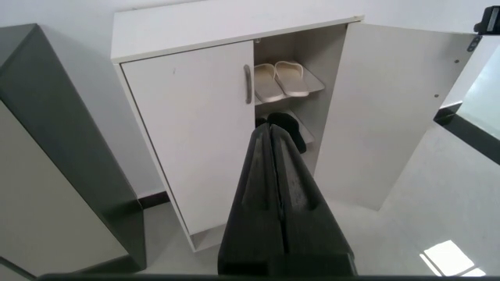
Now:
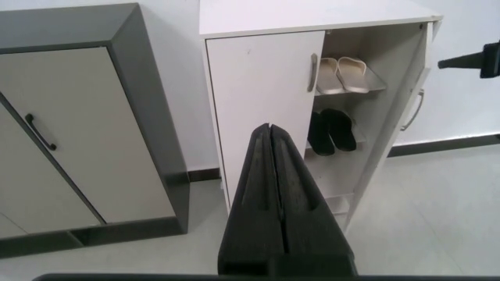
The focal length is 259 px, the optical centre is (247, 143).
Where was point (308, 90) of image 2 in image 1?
[247, 102]
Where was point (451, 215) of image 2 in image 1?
[401, 195]
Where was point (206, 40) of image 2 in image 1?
[121, 64]
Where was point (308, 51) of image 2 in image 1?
[239, 62]
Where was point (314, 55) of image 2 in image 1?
[246, 66]
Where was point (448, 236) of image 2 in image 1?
[400, 216]
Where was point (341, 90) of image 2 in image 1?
[282, 95]
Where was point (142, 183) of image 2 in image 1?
[79, 227]
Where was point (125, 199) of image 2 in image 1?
[61, 249]
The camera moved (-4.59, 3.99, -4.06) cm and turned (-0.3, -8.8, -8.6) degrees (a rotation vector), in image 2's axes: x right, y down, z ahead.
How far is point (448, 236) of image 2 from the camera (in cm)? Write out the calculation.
Match in image 1: (400, 216)
Lens distortion: small
Without the rotation = (400, 216) rotated by (0.3, 8.8, 8.6) degrees = (444, 250)
Disparity in y = 250 − 236 = 14 px
Pixels from centre = 250 − 143 = 107 px
Depth = (focal length × move down − pixels from centre × move ahead) / disparity = (259 × 3.99 − 107 × (-4.06)) / 14 = (1033.41 − (-434.42)) / 14 = 1467.83 / 14 = 104.8 cm
